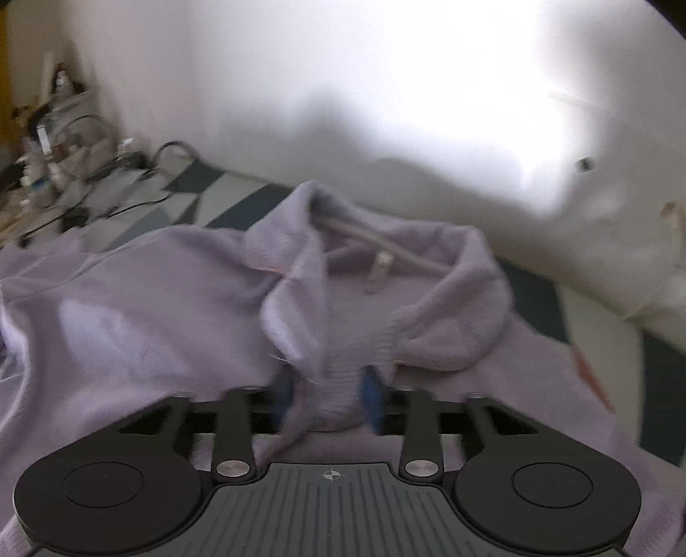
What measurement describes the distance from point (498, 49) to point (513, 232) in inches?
5.79

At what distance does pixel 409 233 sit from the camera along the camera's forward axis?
21.4cm

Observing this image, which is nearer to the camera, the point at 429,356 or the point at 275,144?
the point at 429,356

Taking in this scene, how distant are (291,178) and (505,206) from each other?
21.2 centimetres

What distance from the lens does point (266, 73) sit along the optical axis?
243mm

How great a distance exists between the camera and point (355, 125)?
0.806ft

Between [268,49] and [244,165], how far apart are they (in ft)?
0.473

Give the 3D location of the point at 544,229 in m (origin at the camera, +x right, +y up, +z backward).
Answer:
(0.177, 0.055, -0.211)

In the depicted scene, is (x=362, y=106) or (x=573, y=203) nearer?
(x=573, y=203)

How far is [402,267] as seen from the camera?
0.209 meters

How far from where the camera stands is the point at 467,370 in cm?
15.9

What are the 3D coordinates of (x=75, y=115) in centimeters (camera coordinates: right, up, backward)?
(-48.3, 35.4, -41.0)

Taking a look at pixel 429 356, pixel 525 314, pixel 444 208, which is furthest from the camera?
pixel 444 208

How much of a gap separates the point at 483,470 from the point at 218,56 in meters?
0.367

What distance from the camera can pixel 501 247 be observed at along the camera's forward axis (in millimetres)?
246

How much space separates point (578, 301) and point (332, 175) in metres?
0.255

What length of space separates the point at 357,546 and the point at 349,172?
0.289m

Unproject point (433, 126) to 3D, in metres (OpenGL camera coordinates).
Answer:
(0.083, 0.131, -0.212)

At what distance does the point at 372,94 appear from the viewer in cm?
21.8

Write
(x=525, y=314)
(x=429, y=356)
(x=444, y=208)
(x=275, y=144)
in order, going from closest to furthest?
(x=429, y=356), (x=525, y=314), (x=444, y=208), (x=275, y=144)

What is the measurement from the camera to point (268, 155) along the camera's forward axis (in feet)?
1.037

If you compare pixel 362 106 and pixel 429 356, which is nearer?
pixel 429 356

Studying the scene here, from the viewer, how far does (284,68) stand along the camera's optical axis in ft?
0.765
